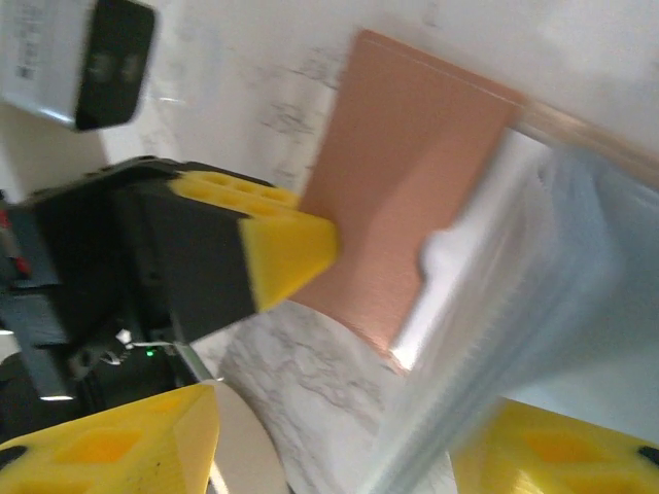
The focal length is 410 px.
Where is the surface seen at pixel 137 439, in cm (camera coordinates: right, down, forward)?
(-3.2, 3.2, 6.7)

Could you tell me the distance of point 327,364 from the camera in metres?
0.194

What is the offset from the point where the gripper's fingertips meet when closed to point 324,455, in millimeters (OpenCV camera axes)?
(-3, 72, 119)

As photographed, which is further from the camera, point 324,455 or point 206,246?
point 324,455

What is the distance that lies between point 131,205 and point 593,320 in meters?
0.138

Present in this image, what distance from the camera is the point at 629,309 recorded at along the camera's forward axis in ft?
0.293

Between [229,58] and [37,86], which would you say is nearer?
[37,86]

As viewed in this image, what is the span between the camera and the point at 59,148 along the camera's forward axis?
5.51 inches

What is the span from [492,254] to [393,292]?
0.043m

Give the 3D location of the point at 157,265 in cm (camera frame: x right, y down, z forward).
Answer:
(-6.1, 0.5, 14.2)

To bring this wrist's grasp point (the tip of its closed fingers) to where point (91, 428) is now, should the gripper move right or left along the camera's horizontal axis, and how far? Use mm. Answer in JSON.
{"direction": "left", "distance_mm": 42}

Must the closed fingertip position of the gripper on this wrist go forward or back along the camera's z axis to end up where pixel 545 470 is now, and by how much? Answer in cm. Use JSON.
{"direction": "back", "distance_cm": 3.5}

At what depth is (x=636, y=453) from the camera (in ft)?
0.203

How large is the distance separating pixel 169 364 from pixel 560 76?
0.386 m

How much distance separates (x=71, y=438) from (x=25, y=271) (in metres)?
0.075

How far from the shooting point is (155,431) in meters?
0.068

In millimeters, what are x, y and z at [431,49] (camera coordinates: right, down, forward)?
(31, -60, 120)

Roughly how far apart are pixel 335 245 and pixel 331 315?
34 mm

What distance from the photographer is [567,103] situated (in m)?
0.096

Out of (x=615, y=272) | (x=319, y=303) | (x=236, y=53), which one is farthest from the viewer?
(x=236, y=53)

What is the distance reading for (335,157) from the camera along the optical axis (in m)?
0.147

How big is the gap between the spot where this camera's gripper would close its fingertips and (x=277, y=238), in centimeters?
6.1

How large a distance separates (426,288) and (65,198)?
11.8cm

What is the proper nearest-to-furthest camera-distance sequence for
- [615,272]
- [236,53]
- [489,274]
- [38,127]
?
1. [615,272]
2. [489,274]
3. [38,127]
4. [236,53]

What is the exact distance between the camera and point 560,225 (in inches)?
3.35

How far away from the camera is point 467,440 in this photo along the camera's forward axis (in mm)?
80
